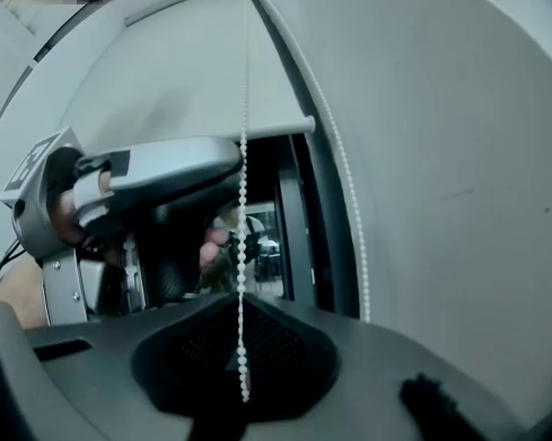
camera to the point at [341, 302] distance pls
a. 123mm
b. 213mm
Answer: b. 213mm
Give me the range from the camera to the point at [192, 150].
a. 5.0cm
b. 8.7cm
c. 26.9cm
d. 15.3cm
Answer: b. 8.7cm
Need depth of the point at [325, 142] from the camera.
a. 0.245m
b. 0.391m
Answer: a. 0.245m
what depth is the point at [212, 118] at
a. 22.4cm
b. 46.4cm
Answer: a. 22.4cm
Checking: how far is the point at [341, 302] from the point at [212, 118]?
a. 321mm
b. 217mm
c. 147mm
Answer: a. 321mm
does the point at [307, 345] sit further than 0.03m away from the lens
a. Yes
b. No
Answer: a. Yes
